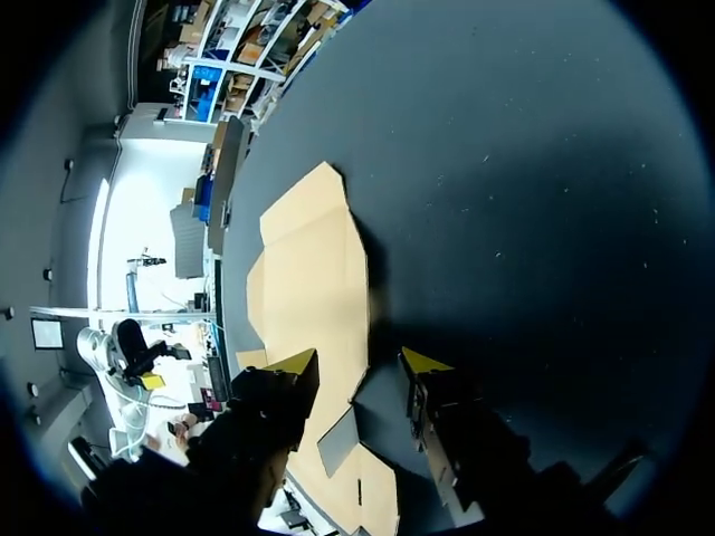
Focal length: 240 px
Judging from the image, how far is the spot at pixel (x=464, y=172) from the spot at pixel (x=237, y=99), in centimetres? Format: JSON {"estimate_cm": 325.0}
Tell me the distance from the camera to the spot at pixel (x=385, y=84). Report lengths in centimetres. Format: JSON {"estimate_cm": 13.1}
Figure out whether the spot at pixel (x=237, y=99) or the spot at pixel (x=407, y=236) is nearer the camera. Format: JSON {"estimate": "spot at pixel (x=407, y=236)"}
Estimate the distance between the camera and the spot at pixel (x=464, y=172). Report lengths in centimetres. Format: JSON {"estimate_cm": 9.3}
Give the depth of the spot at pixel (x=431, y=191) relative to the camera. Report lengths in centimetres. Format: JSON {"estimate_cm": 10.7}
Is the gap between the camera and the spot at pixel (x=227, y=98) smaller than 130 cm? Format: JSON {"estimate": false}
